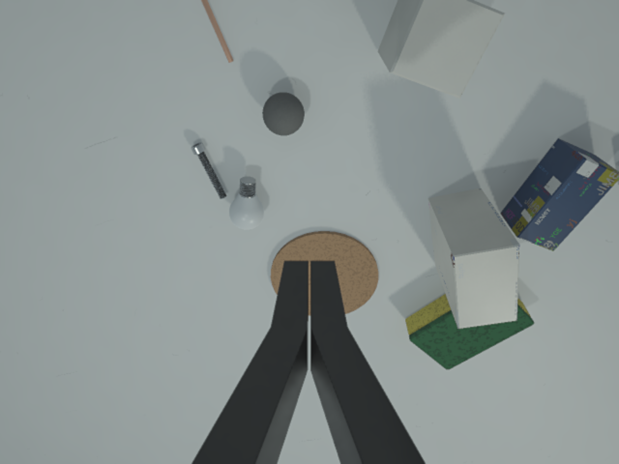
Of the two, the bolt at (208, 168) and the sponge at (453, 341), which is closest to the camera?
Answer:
bolt
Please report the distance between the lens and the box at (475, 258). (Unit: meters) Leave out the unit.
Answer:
0.251
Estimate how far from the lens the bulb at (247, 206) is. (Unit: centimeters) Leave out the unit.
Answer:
29.7
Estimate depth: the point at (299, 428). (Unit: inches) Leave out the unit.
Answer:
19.2
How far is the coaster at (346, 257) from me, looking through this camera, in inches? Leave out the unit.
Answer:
13.5
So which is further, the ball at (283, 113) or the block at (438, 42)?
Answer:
ball
